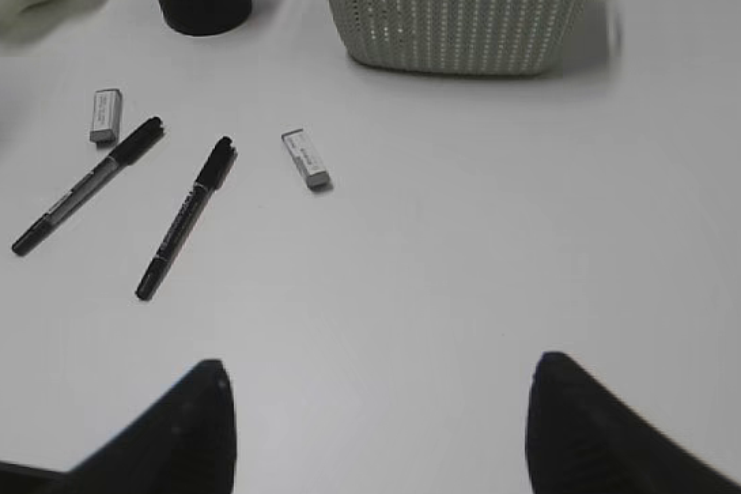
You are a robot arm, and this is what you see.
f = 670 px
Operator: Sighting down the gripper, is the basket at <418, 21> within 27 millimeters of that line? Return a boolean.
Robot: false
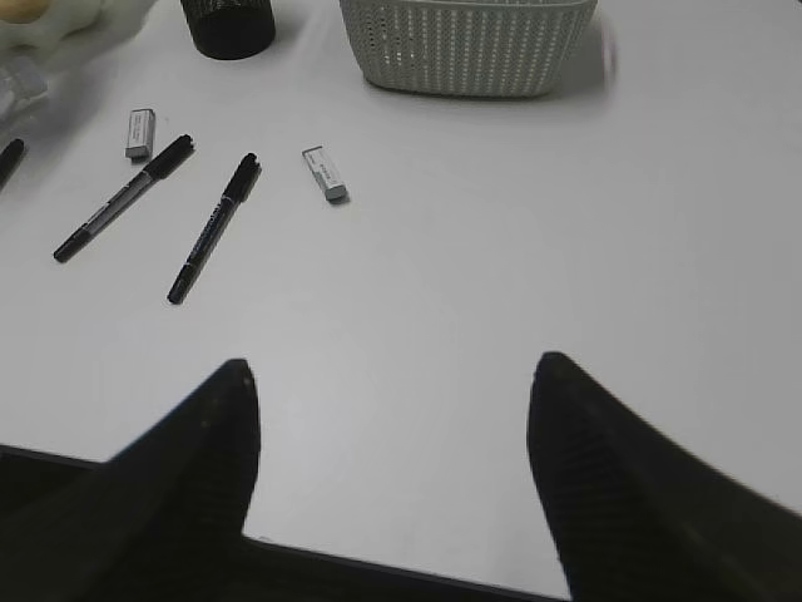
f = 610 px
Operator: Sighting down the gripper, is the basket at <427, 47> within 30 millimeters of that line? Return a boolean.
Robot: false
